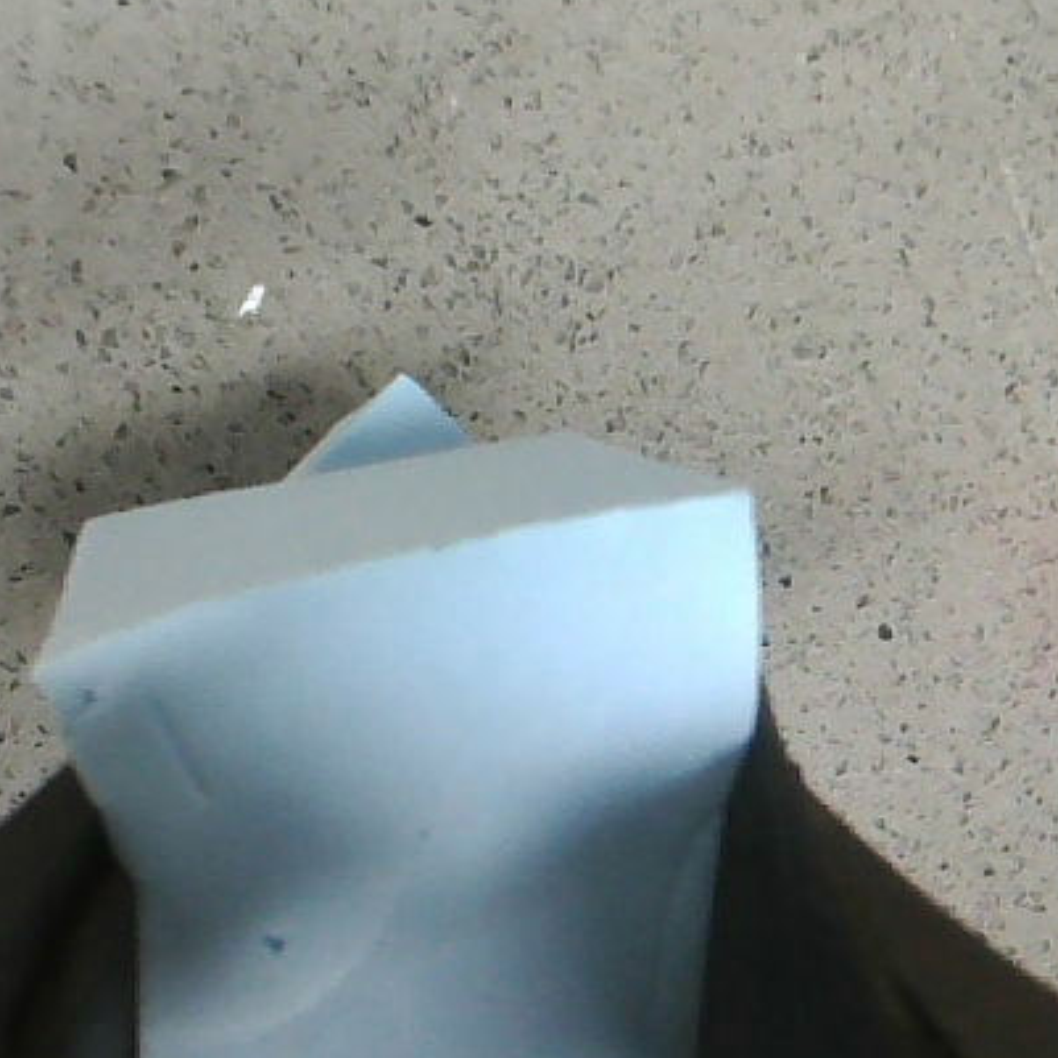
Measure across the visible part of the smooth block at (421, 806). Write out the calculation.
True span: about 5.1 cm
Endpoints: (119, 847), (733, 765)
Span in the image = sqrt((733 - 119)^2 + (847 - 765)^2) = 619 px
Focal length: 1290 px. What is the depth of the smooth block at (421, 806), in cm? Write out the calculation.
Depth = focal length * true span / span in the image = 1290 * 5.1 / 619 = 10.6 cm
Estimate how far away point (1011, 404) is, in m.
0.263
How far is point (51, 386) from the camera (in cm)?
21.6
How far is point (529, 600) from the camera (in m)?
0.102
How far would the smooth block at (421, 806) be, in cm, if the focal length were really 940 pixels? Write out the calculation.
Depth = focal length * true span / span in the image = 940 * 5.1 / 619 = 7.7 cm
